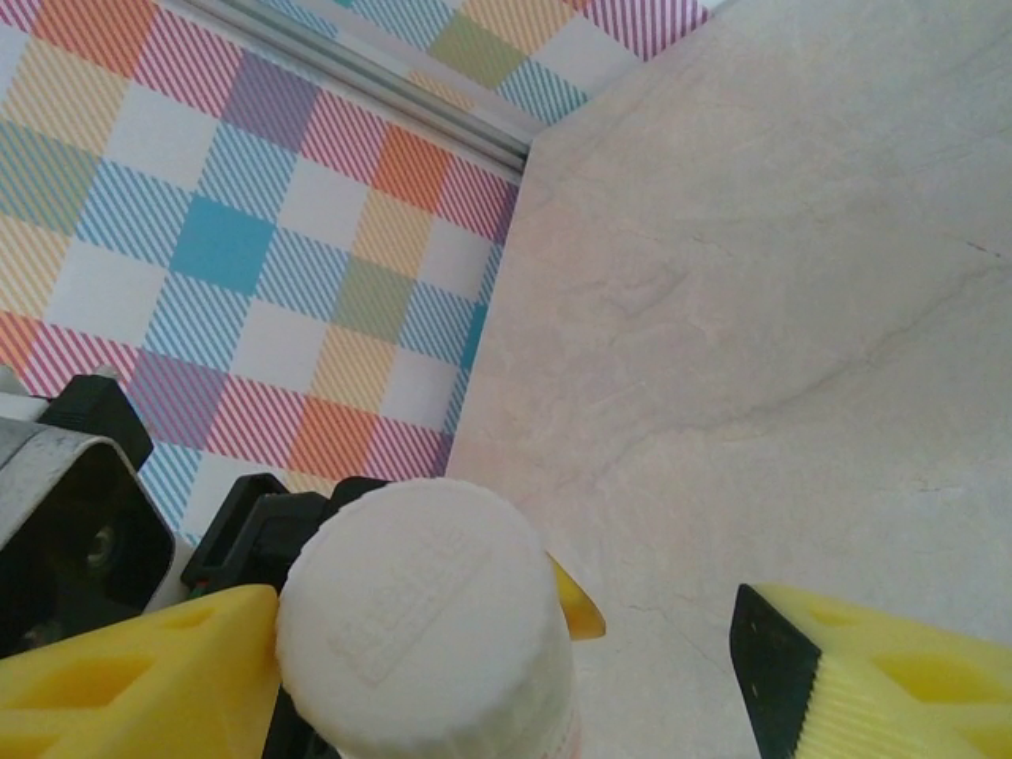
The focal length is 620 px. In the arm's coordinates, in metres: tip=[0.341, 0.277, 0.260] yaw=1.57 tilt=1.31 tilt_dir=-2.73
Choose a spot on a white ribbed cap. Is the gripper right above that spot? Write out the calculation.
White ribbed cap: at (422, 639)
Going straight down, the gripper lands at: (508, 616)
Gap right in the picture: about 0.001 m
Gap up in the picture: about -0.006 m
Picture right, in the arm's axes = (cos(yaw), sin(yaw)) = (cos(1.57), sin(1.57)) = (0.001, 1.000)
Picture up, in the arm's axes = (-sin(yaw), cos(yaw)) = (-1.000, 0.001)
Move = gap right * picture right + gap up * picture up = 0.001 * (0.001, 1.000) + (-0.006) * (-1.000, 0.001) = (0.006, 0.001) m
Goal = tip + move = (0.341, 0.277) + (0.006, 0.001) = (0.347, 0.278) m
Length of the move = sqrt(0.006^2 + 0.001^2) = 0.006 m
Lined up (within 0.02 m)? 0.006 < 0.02, so yes
